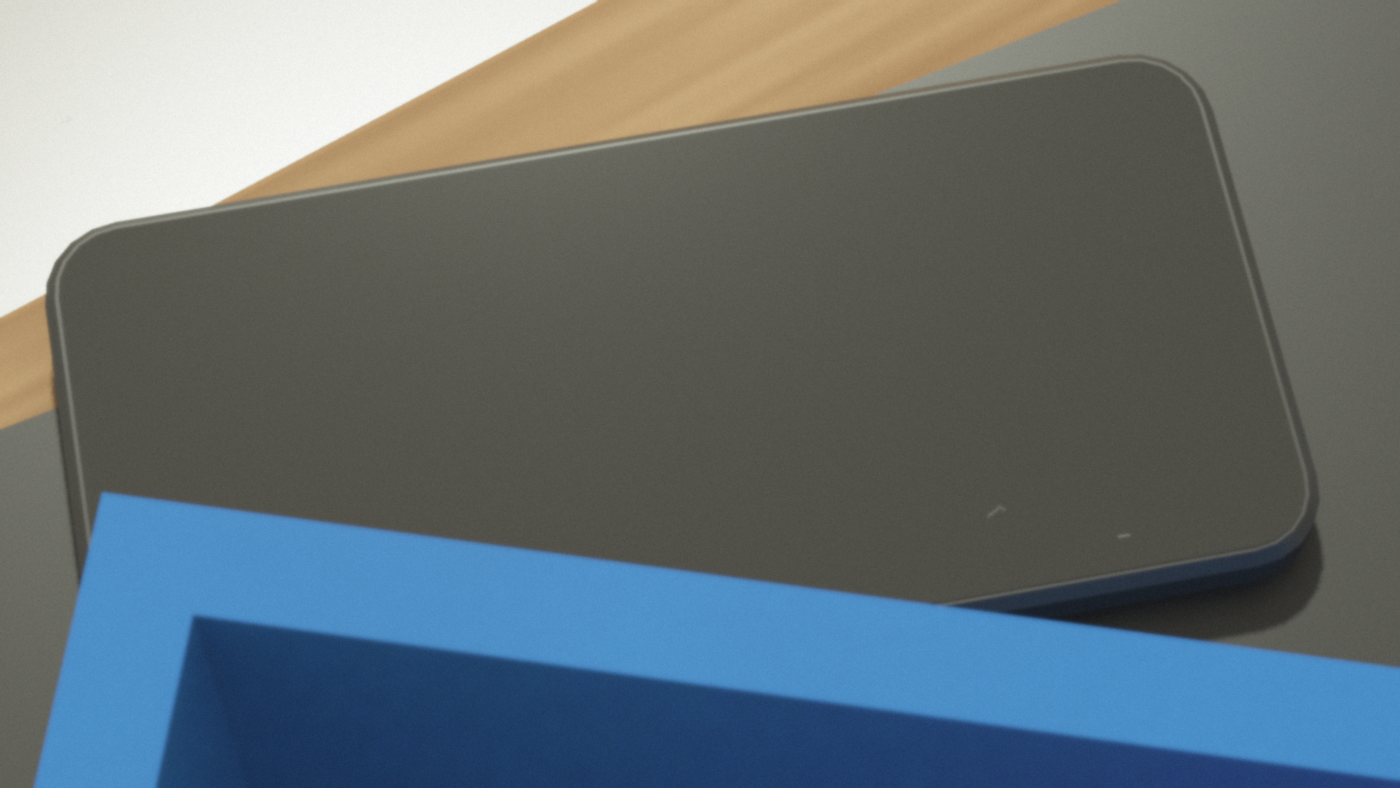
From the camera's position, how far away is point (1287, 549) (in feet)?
1.524

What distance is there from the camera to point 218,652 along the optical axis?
0.347m

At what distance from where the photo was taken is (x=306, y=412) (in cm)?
47.0

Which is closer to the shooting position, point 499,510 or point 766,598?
point 766,598

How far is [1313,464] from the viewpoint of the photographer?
0.470 m

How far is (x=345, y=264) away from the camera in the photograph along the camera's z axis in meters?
0.479

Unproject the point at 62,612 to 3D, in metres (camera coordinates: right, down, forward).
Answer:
(-0.078, 0.027, 0.468)

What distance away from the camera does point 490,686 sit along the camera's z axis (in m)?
0.344

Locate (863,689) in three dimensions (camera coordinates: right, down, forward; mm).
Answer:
(14, 26, 336)

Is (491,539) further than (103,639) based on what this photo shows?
Yes

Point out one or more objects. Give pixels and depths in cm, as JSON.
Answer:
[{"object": "phone", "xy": [735, 351], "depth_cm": 47.4}]

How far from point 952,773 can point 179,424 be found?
0.153 m

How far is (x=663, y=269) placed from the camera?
47.9 centimetres

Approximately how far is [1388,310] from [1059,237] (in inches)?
1.72

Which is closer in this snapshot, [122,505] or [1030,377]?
[122,505]

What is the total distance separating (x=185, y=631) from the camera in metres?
0.338

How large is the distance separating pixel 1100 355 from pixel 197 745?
0.529ft

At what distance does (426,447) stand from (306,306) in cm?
2.5
